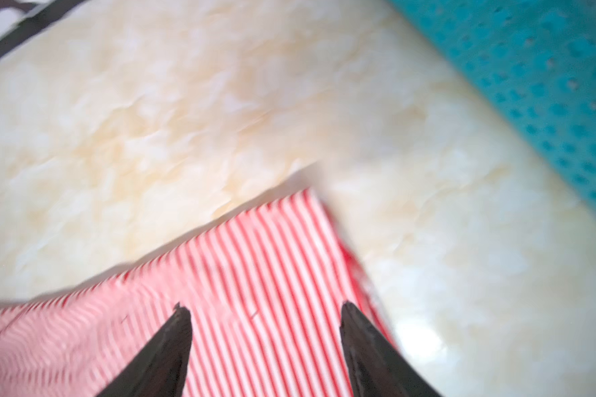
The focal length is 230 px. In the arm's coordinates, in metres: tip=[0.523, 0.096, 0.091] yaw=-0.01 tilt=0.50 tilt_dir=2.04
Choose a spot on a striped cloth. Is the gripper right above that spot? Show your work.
Striped cloth: pixel (261, 279)
Going straight down, the gripper lands at: (287, 258)
Error right in the picture ≈ -0.020 m
Error up in the picture ≈ -0.017 m
Picture right, in the arm's axes = (cos(yaw), sin(yaw)) = (cos(-0.01), sin(-0.01)) = (1.000, -0.010)
Picture up, in the arm's axes = (-sin(yaw), cos(yaw)) = (0.010, 1.000)
Move = error right × picture right + error up × picture up = -0.020 × (1.000, -0.010) + (-0.017) × (0.010, 1.000) = (-0.020, -0.017) m
Goal = tip + move = (0.523, 0.096) + (-0.020, -0.017) = (0.503, 0.079) m
Length of the move = √((-0.020)² + (-0.017)²) = 0.026 m
Lined up (within 0.02 m)? 0.026 ≥ 0.02, so no
